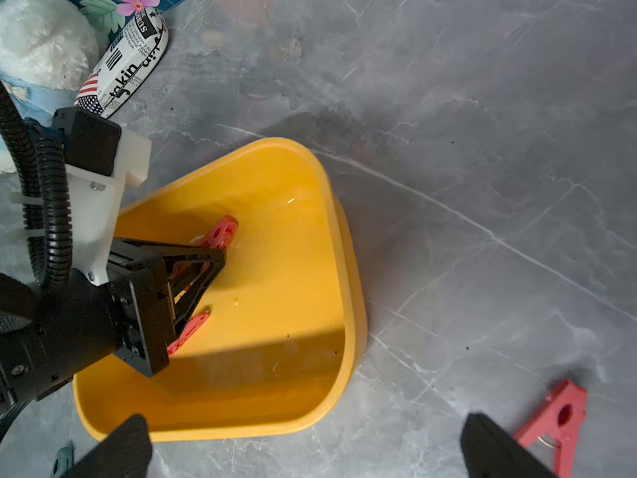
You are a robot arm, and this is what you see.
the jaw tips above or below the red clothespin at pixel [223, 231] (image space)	below
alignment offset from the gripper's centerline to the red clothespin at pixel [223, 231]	2.5 in to the left, 0.8 in down
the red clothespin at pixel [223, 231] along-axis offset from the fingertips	7.3 in
